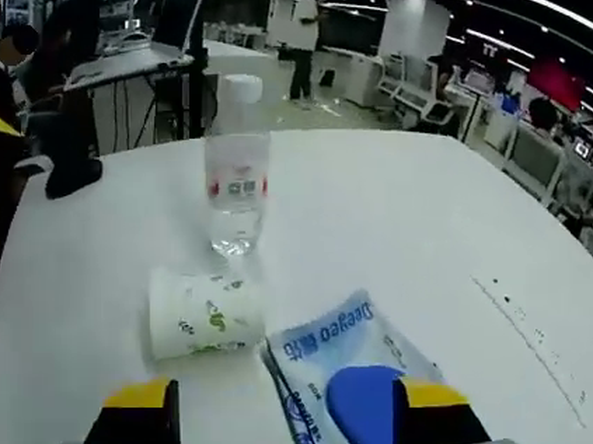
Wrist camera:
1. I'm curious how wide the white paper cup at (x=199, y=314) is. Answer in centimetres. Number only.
5.3
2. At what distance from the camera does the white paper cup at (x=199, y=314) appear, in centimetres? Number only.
19.2
